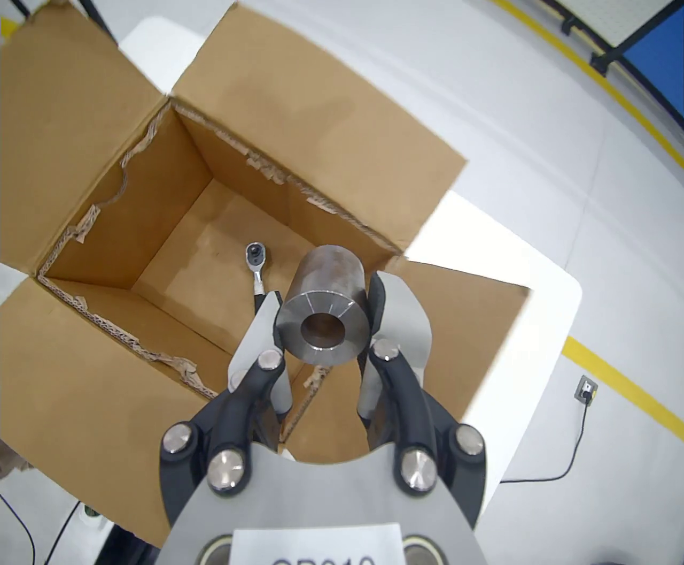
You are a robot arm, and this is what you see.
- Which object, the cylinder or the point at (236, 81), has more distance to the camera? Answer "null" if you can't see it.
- the point at (236, 81)
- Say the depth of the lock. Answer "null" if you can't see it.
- null
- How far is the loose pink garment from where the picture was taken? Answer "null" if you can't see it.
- null
